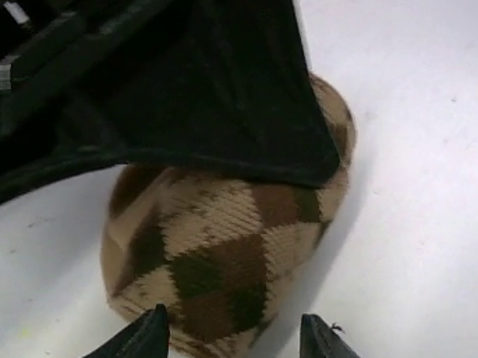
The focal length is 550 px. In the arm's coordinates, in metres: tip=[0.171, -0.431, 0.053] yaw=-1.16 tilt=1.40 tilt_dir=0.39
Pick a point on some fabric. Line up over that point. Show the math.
Fabric: pixel (211, 245)
Spot straight below the gripper: (232, 331)
Error right in the image ≈ -0.006 m
Error up in the image ≈ 0.020 m
Image right, in the arm's axes = (cos(yaw), sin(yaw)) = (cos(-1.16), sin(-1.16)) = (0.399, -0.917)
Image up, in the arm's axes = (-sin(yaw), cos(yaw)) = (0.917, 0.399)
Move = error right × image right + error up × image up = -0.006 × (0.399, -0.917) + 0.020 × (0.917, 0.399) = (0.016, 0.013) m
Goal = tip + move = (0.171, -0.431) + (0.016, 0.013) = (0.187, -0.418) m
Distance to move = √(0.016² + 0.013²) = 0.021 m
Lined up before the move (within 0.02 m)? 0.021 ≥ 0.02, so no
